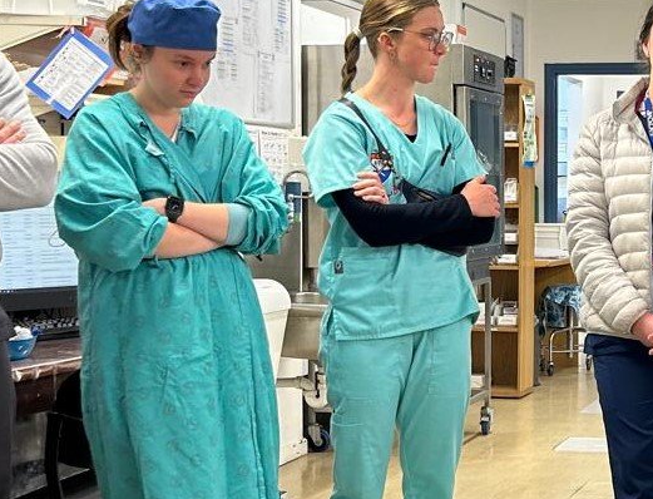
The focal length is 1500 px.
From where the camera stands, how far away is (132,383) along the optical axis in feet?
9.75

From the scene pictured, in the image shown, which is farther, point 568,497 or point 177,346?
point 568,497

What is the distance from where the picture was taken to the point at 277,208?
10.2ft

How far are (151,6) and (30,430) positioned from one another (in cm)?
155

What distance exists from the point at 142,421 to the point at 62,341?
1155 millimetres

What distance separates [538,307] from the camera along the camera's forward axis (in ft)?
32.4

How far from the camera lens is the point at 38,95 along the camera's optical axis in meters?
3.96

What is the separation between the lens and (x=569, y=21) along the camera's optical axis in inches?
433

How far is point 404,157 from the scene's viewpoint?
3.34 meters

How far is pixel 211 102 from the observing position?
19.4 feet

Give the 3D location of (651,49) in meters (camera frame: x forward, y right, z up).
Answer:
(3.28, 0.71, 0.44)

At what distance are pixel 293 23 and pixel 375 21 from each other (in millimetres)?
3487

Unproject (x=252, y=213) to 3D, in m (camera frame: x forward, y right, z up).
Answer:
(3.05, -0.15, 0.07)

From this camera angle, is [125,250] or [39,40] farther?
[39,40]

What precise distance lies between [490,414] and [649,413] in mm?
4136

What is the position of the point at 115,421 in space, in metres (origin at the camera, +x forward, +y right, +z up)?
(3.02, -0.42, -0.34)

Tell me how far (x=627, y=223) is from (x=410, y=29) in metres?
0.64

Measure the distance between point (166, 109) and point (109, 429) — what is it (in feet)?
2.13

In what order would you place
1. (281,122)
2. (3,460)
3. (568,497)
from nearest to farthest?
1. (3,460)
2. (568,497)
3. (281,122)

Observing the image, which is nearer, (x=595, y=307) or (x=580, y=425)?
(x=595, y=307)

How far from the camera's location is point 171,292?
9.74 feet

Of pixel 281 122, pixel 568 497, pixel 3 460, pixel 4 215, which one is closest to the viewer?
pixel 3 460

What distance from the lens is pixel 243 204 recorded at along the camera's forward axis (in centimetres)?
306
